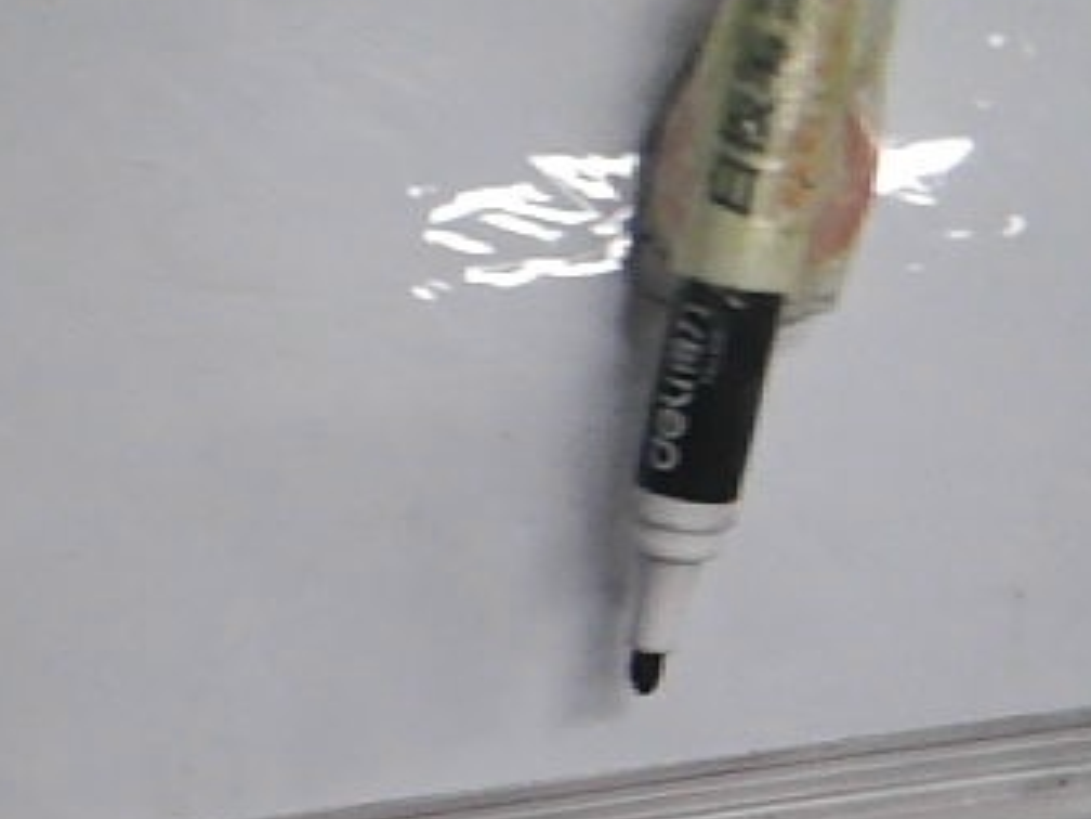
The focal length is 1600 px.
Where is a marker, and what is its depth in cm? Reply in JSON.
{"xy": [764, 170], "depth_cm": 19.2}
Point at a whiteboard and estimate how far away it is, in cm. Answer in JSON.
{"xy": [27, 437], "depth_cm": 21.3}
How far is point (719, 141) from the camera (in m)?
0.193
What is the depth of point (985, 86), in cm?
21.8
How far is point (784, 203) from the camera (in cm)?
19.3
